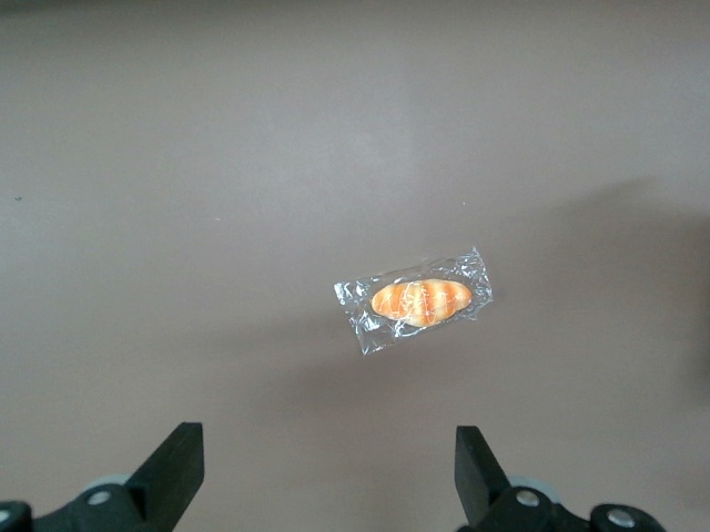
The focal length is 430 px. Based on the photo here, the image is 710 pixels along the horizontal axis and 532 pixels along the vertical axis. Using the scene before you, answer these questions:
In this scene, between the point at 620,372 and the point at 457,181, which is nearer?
the point at 457,181

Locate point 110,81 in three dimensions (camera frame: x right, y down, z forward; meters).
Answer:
(-0.315, -0.243, 0.544)

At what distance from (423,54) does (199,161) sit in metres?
0.322

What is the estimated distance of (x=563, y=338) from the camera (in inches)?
23.88

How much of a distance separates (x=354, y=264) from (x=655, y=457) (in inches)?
20.84

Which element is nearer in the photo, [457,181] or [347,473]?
[457,181]

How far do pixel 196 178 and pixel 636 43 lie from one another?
0.601m

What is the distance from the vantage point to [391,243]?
1.910 ft

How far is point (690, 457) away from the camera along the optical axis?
0.634m

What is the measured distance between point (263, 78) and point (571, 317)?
529mm

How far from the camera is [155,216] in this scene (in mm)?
568

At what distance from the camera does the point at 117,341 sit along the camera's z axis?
0.589m

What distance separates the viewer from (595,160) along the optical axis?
577 millimetres

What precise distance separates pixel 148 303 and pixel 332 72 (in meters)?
0.393

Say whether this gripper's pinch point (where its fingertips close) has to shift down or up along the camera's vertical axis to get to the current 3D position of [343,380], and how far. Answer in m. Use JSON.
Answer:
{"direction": "down", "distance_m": 0.100}

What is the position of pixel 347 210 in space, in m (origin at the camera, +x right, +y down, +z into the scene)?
(-0.014, -0.083, 0.575)

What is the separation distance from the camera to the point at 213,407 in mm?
604

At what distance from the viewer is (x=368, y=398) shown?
1.993 feet

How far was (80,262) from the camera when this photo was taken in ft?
1.880

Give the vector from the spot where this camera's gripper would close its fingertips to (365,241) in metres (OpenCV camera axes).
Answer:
(0.022, -0.094, 0.418)

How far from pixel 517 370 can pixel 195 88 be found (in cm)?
57.8

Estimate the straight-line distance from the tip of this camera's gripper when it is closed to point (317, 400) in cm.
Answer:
46.3

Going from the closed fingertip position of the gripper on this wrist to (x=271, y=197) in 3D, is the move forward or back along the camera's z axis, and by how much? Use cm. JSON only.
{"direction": "forward", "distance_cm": 40.6}

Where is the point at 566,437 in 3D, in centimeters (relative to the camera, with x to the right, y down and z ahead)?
(30.4, 24.1, 62.3)

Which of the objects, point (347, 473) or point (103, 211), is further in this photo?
point (347, 473)
